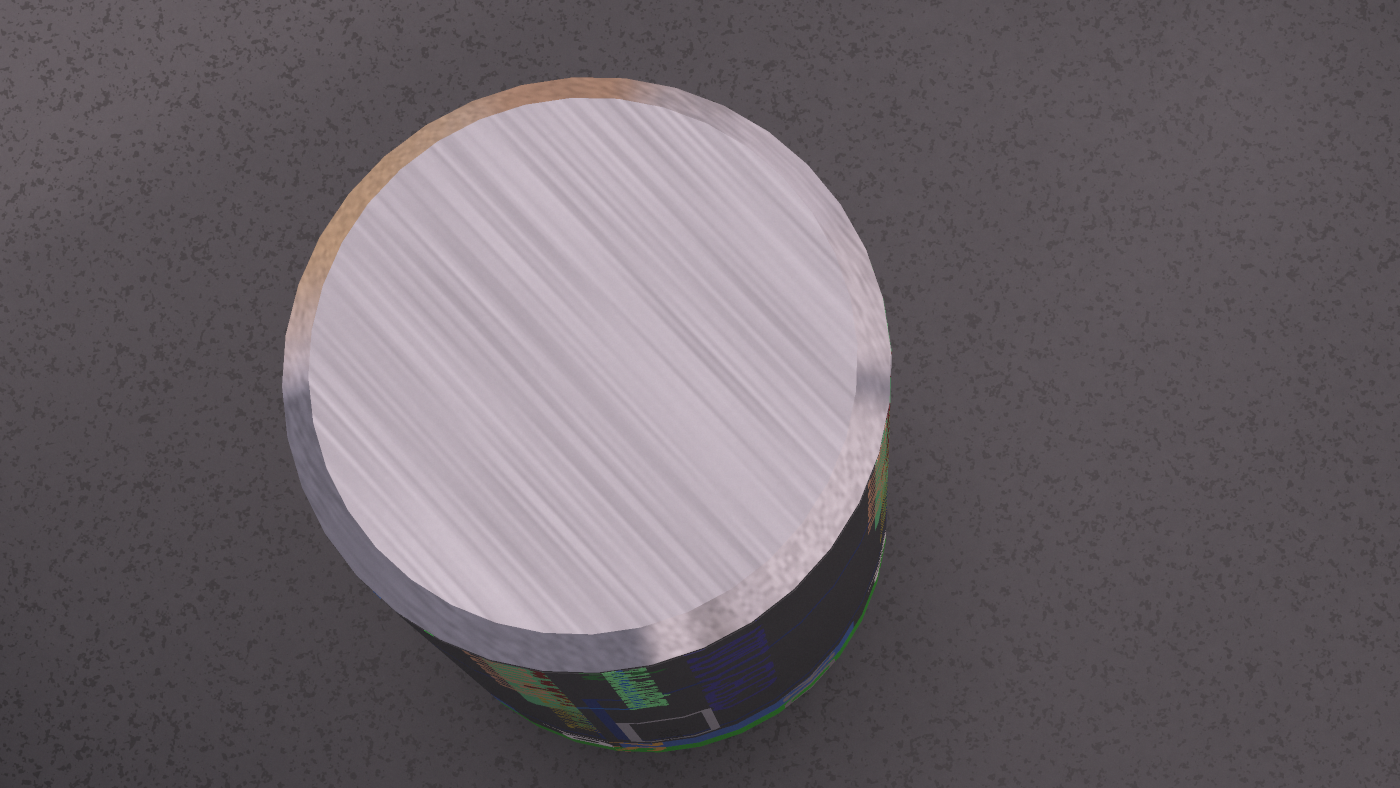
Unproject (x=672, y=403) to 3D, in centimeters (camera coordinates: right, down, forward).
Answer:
(-0.3, 0.1, 33.5)

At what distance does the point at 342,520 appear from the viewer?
335 millimetres

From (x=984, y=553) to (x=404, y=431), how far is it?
0.434ft

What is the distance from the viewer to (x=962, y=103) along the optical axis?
0.455 meters

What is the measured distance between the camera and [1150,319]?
0.446 m

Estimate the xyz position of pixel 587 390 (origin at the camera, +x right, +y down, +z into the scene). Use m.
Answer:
(-0.013, 0.000, 0.335)

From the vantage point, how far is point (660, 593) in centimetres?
33.0

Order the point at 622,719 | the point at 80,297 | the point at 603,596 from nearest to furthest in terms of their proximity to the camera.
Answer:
the point at 603,596
the point at 622,719
the point at 80,297

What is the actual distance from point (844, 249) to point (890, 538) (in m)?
0.110

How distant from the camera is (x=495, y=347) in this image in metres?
0.337

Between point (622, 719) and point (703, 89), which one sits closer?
point (622, 719)

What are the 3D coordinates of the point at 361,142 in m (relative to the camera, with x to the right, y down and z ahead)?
(-0.055, -0.041, 0.460)

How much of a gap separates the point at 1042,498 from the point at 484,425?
0.132 meters

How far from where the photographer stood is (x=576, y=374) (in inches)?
13.23

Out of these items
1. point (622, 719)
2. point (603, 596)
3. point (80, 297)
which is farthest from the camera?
point (80, 297)

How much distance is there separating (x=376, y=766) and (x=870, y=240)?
114mm

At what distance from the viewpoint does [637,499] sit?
33.2 cm

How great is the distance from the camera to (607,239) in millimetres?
339

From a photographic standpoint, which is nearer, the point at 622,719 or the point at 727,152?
the point at 727,152

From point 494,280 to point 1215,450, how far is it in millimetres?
148

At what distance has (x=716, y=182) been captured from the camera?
0.340 m
